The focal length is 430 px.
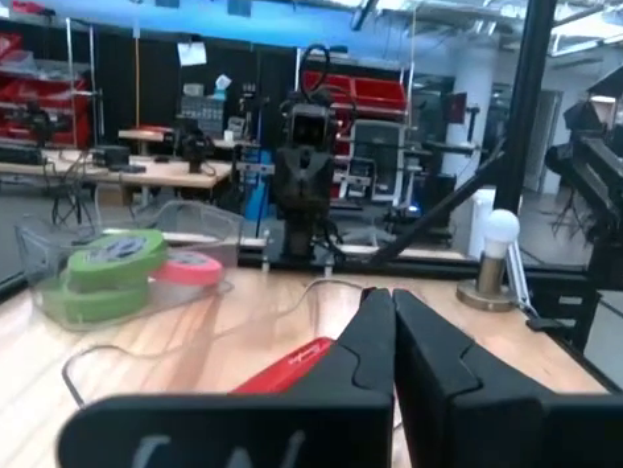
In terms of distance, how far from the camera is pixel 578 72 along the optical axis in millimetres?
4210

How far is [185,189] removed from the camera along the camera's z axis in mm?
2181

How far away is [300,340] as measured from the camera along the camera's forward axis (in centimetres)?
52.3

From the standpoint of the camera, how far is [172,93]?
186.42 inches

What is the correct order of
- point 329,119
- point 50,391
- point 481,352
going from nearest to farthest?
1. point 481,352
2. point 50,391
3. point 329,119

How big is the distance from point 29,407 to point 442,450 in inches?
16.96

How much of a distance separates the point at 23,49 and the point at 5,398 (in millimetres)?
5285

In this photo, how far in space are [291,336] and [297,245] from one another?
0.246m

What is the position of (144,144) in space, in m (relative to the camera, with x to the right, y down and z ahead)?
(-1.614, -0.869, 4.354)

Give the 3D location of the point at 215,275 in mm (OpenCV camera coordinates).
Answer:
(-138, 61, 645)

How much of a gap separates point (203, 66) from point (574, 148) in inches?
174.91

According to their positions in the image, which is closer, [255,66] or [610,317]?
[610,317]

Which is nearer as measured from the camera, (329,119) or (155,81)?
(329,119)

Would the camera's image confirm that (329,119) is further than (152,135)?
No

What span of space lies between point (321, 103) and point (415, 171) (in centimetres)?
319.7

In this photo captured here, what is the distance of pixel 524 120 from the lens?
2.251 feet

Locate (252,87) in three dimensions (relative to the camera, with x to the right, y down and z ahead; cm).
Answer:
(-61.7, -156.9, 469.4)

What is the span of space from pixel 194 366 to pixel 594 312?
73.6 centimetres

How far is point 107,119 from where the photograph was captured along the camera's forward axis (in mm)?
4815

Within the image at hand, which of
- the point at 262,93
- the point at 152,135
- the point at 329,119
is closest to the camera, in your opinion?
the point at 329,119

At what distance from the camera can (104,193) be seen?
2209 millimetres

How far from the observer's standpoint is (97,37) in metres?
4.615

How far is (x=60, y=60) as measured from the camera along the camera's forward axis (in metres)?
4.614
